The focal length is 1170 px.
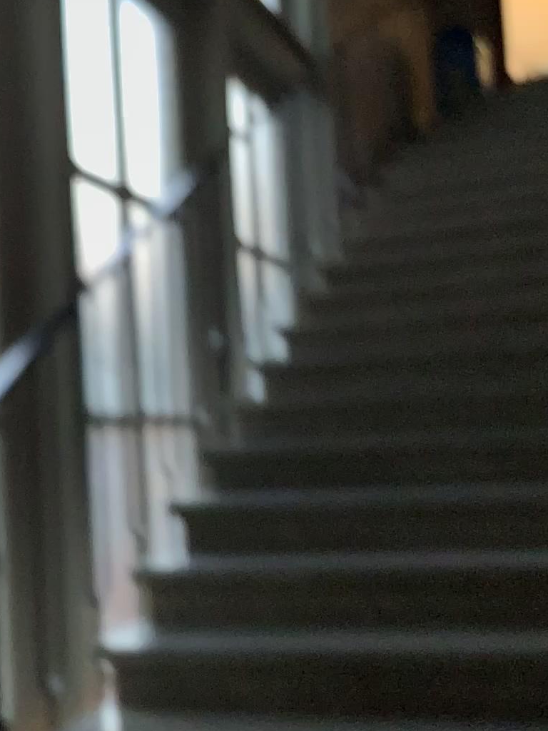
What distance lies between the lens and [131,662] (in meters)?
3.01

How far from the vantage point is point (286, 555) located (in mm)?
3319

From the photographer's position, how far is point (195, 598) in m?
3.25

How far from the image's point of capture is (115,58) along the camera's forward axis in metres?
4.43

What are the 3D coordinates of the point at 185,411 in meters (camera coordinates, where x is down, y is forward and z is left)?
(0.16, 4.04, 0.31)

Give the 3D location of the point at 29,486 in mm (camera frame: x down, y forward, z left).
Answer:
(358, 3411, 721)

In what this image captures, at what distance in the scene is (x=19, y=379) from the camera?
296 cm

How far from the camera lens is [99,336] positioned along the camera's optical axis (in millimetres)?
4328

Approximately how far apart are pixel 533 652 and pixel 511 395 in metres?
1.24

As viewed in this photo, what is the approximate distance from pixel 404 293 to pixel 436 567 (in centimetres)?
191

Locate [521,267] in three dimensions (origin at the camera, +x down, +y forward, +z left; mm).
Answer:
(-404, 4875, -1015)

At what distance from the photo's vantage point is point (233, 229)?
15.8ft

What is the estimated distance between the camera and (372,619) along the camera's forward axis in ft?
10.0

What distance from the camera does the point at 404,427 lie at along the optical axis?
152 inches
